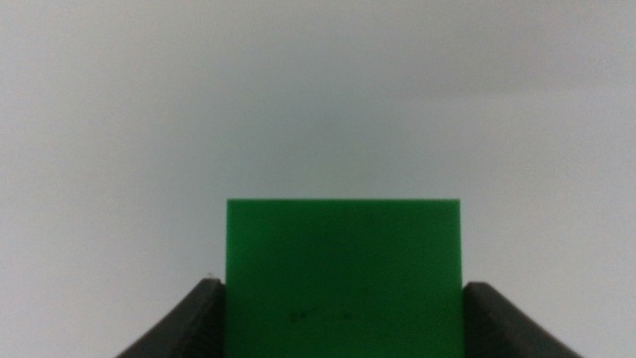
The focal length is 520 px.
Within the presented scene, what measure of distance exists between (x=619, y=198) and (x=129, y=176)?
0.26m

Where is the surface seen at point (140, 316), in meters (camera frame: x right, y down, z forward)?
(-0.092, 0.072, 0.271)

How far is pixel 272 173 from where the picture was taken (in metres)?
0.29

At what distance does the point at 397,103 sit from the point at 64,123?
7.17 inches

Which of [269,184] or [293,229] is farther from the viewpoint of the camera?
[269,184]

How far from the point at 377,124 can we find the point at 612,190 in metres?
0.13

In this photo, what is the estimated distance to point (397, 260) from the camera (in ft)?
0.39

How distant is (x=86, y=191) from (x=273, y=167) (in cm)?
10.0

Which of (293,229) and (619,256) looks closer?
(293,229)

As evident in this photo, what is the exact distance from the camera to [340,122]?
29.2 cm

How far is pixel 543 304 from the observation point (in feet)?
0.90

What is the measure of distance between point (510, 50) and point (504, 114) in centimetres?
3.7

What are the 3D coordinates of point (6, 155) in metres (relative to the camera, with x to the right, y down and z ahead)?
(-0.167, -0.012, 0.280)

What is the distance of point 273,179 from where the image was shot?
286mm

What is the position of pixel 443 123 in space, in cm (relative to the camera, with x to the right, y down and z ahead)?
(6.9, -3.1, 29.1)

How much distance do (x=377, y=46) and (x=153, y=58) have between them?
4.89 inches

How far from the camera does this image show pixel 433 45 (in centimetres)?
29.8

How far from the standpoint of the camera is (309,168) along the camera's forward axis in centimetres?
28.8

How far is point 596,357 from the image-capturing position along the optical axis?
0.27 m

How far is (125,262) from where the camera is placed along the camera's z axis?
0.27m
